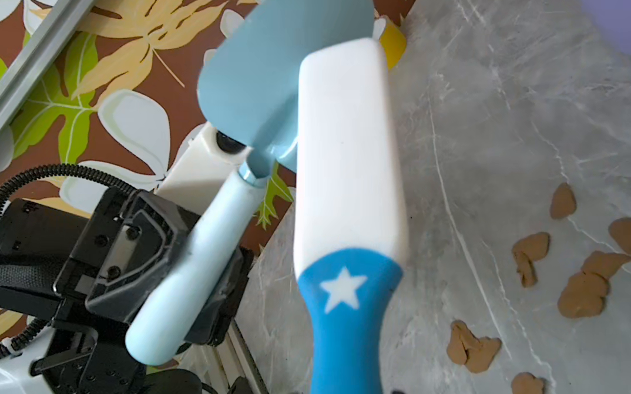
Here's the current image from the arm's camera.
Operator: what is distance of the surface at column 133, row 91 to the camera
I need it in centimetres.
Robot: 60.3
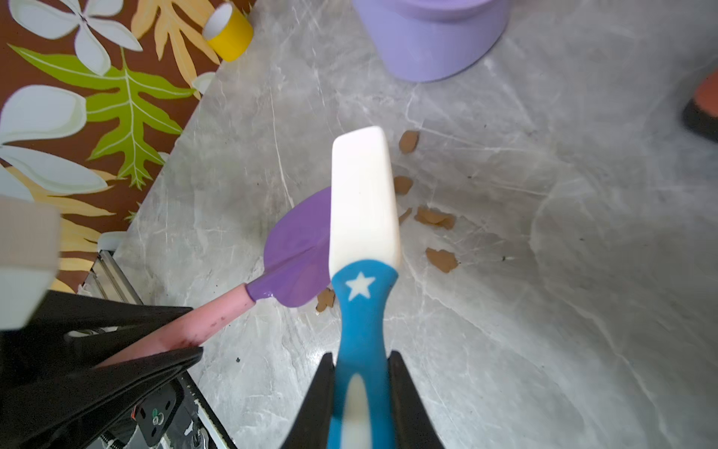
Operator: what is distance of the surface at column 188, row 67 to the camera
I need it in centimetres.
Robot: 54.7
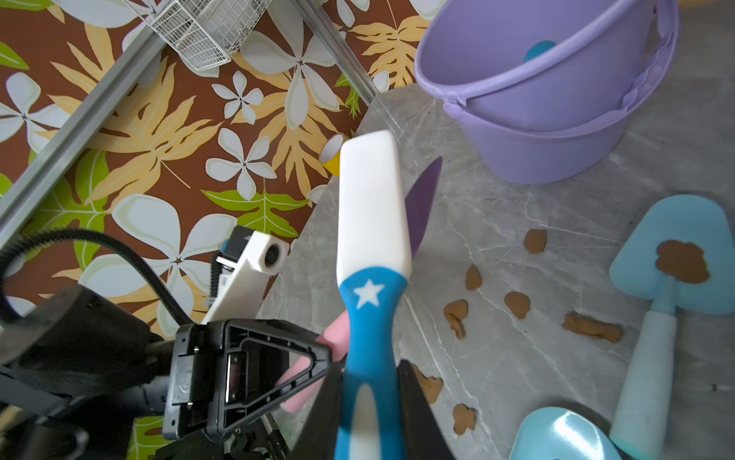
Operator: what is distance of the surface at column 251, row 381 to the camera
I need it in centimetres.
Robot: 18.2
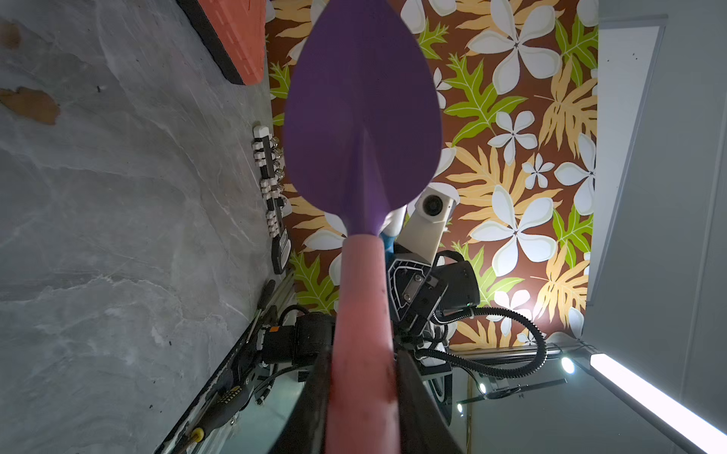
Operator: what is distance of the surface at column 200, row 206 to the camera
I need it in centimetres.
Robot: 33.1
